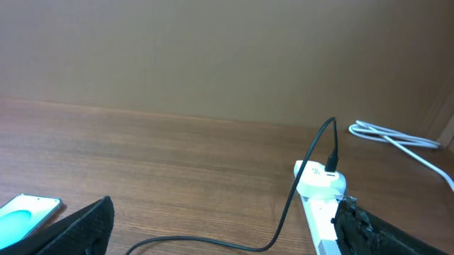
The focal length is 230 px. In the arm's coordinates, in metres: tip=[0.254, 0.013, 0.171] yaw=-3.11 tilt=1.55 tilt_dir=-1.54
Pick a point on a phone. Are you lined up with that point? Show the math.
Phone: pixel (29, 210)
Going straight down, the gripper lands: below the picture
Gap right in the picture ≈ -0.244 m
Gap up in the picture ≈ 0.151 m
Picture right, in the arm's axes = (cos(yaw), sin(yaw)) = (cos(-3.11), sin(-3.11)) = (-1.000, -0.032)
Picture up, in the arm's axes = (-sin(yaw), cos(yaw)) = (0.032, -1.000)
Move = gap right · picture right + gap up · picture up = -0.244 · (-1.000, -0.032) + 0.151 · (0.032, -1.000) = (0.249, -0.143) m
New position = tip + move = (0.254, 0.013) + (0.249, -0.143) = (0.503, -0.130) m
Distance to move = √(0.249² + (-0.143)²) = 0.287 m
Lined up (within 0.02 m)? 0.287 ≥ 0.02, so no
